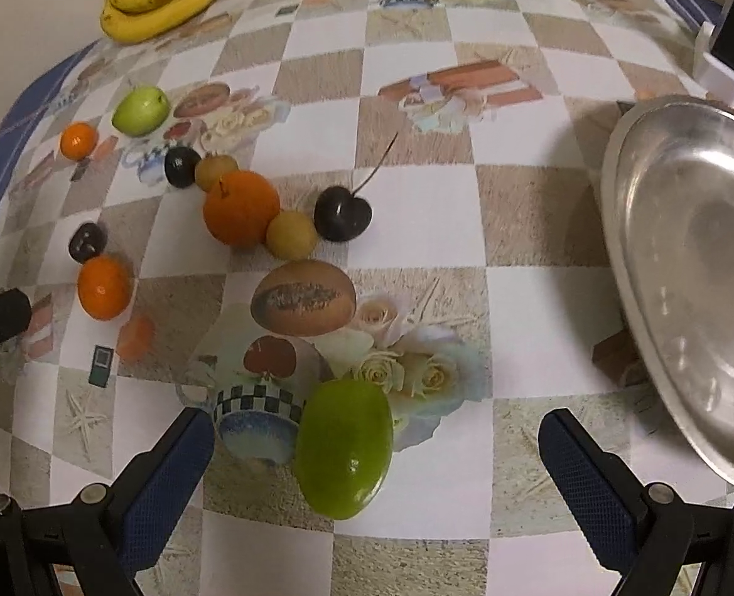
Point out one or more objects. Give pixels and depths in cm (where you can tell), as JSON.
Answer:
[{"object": "green mango", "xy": [345, 447], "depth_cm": 13.0}, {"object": "small brown fruit", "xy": [292, 234], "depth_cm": 17.8}, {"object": "tangerine", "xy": [105, 287], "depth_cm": 18.3}, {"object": "stem", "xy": [379, 162], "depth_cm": 20.9}, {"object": "charger", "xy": [730, 42]}]

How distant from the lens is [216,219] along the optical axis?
0.179 m

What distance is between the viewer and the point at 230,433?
6.65 inches

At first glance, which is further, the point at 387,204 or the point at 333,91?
the point at 333,91

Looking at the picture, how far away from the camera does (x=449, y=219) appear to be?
0.622 ft

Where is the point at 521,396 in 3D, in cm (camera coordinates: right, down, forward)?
(6.7, 4.3, 15.5)

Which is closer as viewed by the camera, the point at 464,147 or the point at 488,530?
the point at 488,530

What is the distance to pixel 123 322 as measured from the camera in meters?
0.202

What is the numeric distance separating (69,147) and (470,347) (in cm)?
36.6

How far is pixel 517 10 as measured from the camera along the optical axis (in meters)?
0.249

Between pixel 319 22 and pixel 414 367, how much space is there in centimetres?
29.9

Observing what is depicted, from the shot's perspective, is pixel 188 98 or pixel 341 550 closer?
pixel 341 550

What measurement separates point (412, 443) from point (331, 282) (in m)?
0.085

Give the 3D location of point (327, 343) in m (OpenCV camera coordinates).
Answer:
(-0.018, 0.021, 0.177)

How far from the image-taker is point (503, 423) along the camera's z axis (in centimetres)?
15.2

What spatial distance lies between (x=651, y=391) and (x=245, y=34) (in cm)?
41.3

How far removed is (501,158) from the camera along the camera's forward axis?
197 mm

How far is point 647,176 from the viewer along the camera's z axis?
0.179 metres
